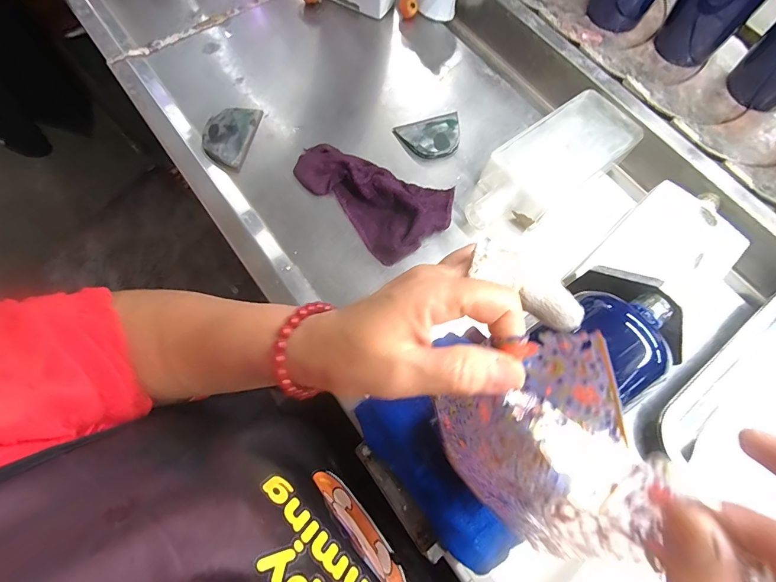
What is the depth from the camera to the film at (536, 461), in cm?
19.7
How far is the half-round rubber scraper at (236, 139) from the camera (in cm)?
46.3
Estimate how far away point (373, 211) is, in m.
0.413
